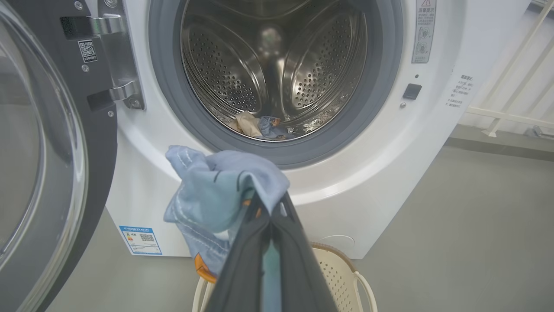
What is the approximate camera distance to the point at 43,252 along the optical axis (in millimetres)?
191

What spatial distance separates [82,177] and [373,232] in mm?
525

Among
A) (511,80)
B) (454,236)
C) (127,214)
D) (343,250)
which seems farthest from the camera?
(511,80)

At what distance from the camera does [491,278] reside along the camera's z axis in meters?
0.553

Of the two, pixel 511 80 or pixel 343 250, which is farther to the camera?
pixel 511 80

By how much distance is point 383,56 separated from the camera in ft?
0.914

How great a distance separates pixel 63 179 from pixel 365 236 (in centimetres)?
53.2

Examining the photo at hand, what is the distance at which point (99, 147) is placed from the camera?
234 millimetres

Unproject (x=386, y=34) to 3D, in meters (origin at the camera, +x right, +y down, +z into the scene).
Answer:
(0.139, -0.148, 0.262)

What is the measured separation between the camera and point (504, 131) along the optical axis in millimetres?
1328

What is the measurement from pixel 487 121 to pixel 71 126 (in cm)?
195.4

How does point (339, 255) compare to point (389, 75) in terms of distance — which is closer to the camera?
point (389, 75)

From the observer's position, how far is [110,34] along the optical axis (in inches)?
8.73

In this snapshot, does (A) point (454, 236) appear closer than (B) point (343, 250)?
No

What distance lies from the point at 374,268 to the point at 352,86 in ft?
1.575

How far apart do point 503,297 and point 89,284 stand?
3.293 feet

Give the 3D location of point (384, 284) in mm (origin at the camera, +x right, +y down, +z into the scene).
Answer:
(268, 331, 513)

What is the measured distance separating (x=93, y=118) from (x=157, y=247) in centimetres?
34.7

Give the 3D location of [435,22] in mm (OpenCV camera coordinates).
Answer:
(201, -162, 257)

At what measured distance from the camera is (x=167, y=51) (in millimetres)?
259

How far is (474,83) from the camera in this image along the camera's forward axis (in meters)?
0.290

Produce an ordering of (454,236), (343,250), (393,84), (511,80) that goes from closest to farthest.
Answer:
(393,84) < (343,250) < (454,236) < (511,80)

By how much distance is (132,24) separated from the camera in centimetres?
23.7
